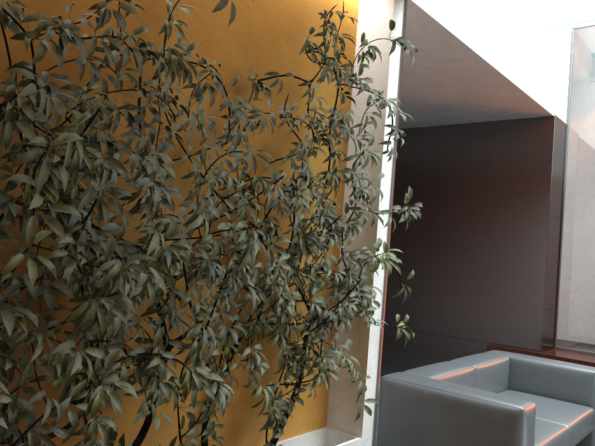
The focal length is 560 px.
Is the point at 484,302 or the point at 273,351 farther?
the point at 484,302

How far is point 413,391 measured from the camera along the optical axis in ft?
11.4

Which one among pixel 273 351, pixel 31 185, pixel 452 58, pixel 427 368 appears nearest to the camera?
pixel 31 185

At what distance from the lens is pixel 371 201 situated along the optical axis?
3.00m

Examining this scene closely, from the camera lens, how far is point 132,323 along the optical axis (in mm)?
1946

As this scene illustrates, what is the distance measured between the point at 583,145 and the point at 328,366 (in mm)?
4589

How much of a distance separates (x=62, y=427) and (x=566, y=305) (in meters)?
5.34

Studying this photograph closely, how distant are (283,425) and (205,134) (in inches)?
56.2

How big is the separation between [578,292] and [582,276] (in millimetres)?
178

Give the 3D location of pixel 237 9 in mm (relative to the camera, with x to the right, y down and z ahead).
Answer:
(-286, -1010, 2677)

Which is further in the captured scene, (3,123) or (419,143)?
(419,143)

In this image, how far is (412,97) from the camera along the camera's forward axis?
550 cm

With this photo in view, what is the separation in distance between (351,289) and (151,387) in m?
1.19

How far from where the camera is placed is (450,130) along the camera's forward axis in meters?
6.43

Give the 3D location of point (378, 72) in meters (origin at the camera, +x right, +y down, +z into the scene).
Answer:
(0.48, -0.89, 3.30)

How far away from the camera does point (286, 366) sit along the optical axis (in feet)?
8.96

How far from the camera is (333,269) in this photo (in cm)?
333

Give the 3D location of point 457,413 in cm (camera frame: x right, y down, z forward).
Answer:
(93, 111, 328)

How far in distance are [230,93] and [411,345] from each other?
4663mm

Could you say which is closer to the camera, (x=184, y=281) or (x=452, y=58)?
(x=184, y=281)

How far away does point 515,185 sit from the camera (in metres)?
5.90

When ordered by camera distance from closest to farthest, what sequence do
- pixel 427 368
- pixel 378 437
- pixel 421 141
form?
pixel 378 437 → pixel 427 368 → pixel 421 141

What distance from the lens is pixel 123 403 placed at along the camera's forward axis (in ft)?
7.46
